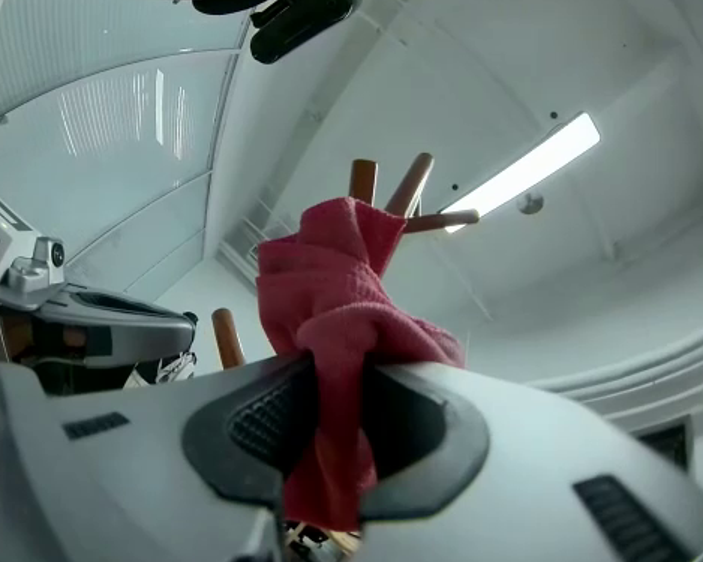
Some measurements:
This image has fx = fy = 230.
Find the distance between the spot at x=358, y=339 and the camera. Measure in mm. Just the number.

97

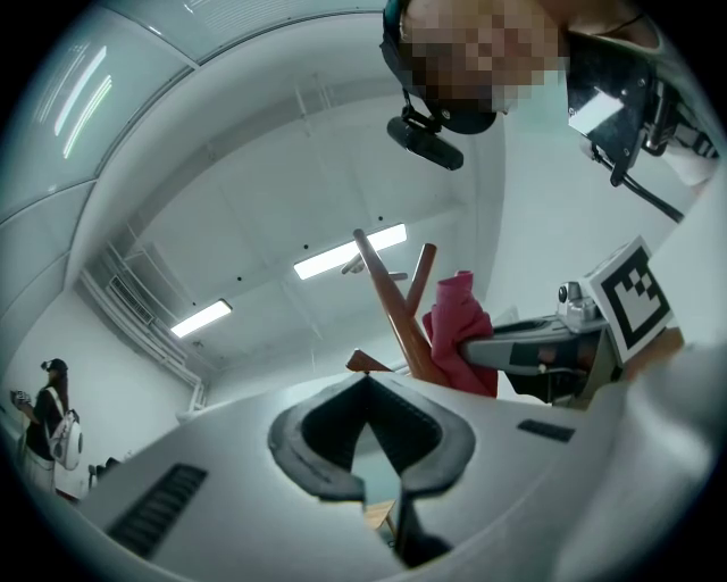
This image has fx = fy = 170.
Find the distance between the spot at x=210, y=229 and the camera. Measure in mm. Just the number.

1511

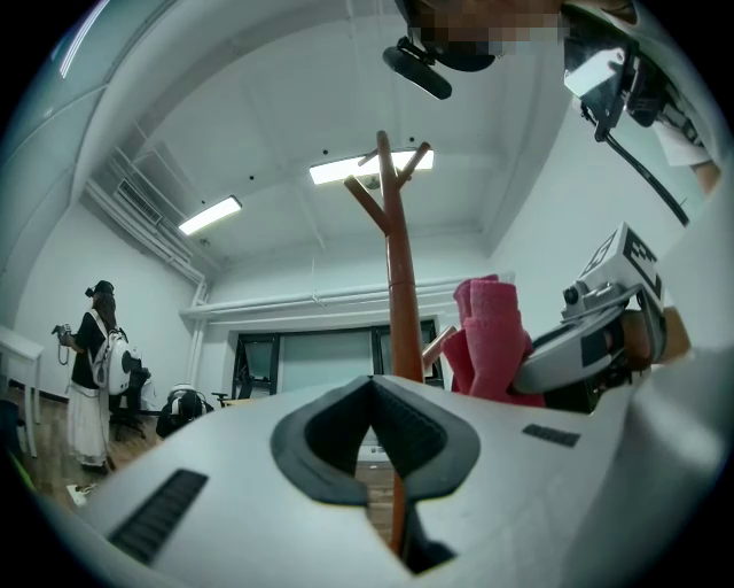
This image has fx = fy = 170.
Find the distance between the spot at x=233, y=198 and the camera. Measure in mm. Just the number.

1523

